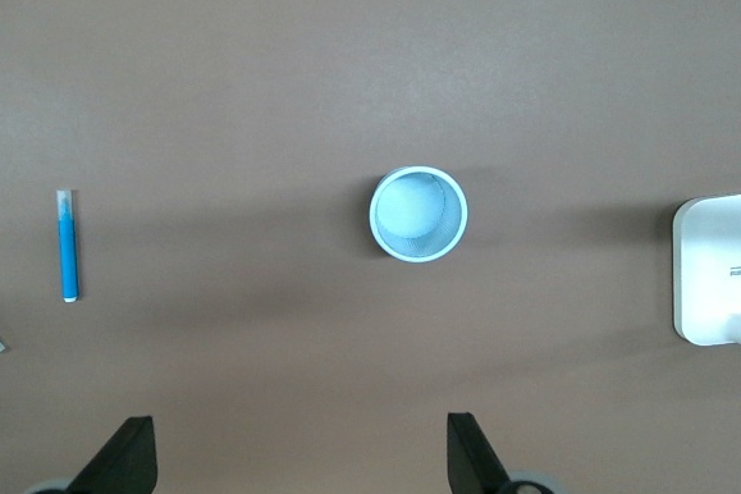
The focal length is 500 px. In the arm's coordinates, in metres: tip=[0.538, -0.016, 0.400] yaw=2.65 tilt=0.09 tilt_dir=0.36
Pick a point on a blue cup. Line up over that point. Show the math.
Blue cup: pixel (419, 215)
Going straight down, the gripper lands at: (343, 229)
Error right in the picture ≈ 0.085 m
Error up in the picture ≈ 0.016 m
Picture right, in the arm's axes = (cos(yaw), sin(yaw)) = (cos(2.65), sin(2.65)) = (-0.882, 0.472)
Picture up, in the arm's axes = (-sin(yaw), cos(yaw)) = (-0.472, -0.882)
Move = error right × picture right + error up × picture up = 0.085 × (-0.882, 0.472) + 0.016 × (-0.472, -0.882) = (-0.083, 0.026) m
New position = tip + move = (0.538, -0.016) + (-0.083, 0.026) = (0.455, 0.010) m
Distance to move = √((-0.083)² + 0.026²) = 0.087 m
Lined up before the move (within 0.02 m)? 0.087 ≥ 0.02, so no
